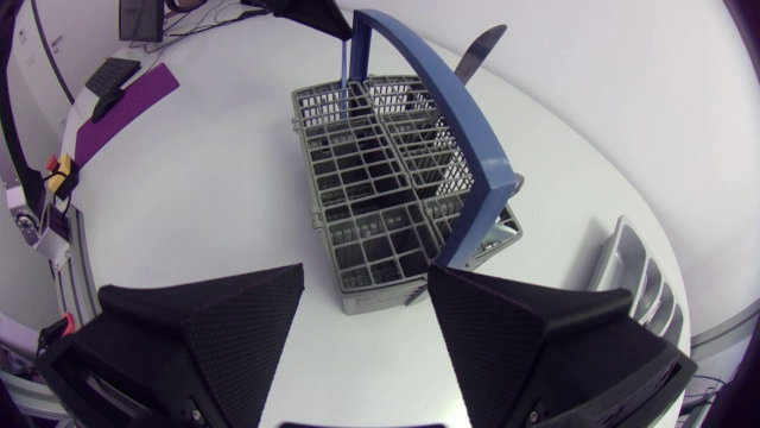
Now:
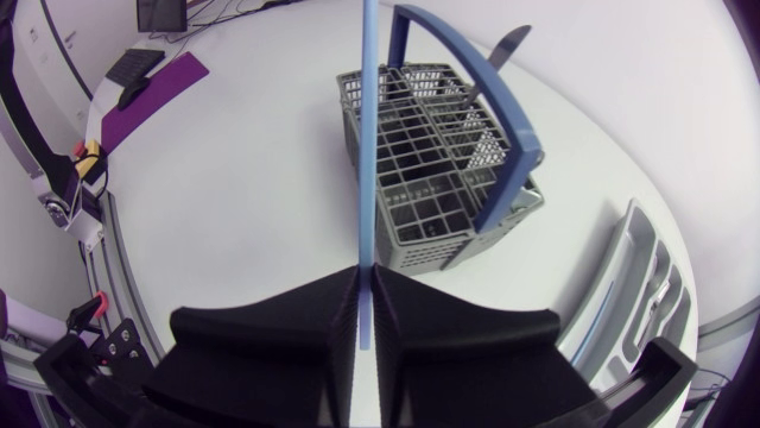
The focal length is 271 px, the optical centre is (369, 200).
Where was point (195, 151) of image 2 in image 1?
[159, 169]
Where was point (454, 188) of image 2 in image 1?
[412, 223]
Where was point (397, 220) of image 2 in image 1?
[341, 262]
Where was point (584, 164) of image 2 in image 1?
[569, 180]
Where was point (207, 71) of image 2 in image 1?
[177, 84]
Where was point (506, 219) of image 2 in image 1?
[474, 258]
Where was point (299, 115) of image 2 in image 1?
[263, 133]
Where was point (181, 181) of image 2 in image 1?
[144, 201]
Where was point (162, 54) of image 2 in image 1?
[138, 64]
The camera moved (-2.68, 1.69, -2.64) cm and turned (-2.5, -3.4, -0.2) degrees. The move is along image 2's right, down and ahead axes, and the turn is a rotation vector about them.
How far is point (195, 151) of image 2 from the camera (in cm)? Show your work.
Same point in image 1: (159, 169)
Lens distortion: too large to triangulate
Depth by eye ≈ 39.1 cm
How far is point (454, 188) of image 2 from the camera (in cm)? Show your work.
Same point in image 1: (412, 223)
Lens distortion: small
With the camera's turn undone = (412, 223) rotated by (2.5, 3.4, 0.2) degrees = (428, 211)
Shift in x = 428 − 454 = -26 px
Pixels from centre = 428 − 369 = 59 px
Depth = (focal length × move right − pixels from centre × move ahead) ÷ shift = (271 × (-2.68) − 59 × (-2.64)) ÷ (-26) = (-726.28 − (-155.76)) ÷ (-26) = -570.52 ÷ (-26) = 21.9 cm
